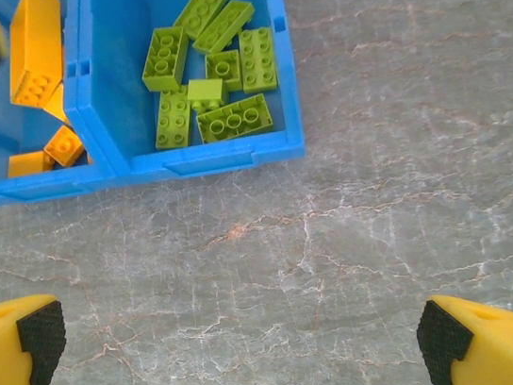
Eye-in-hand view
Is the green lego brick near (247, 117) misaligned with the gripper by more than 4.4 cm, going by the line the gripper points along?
no

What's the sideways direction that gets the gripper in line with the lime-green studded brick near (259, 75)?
right

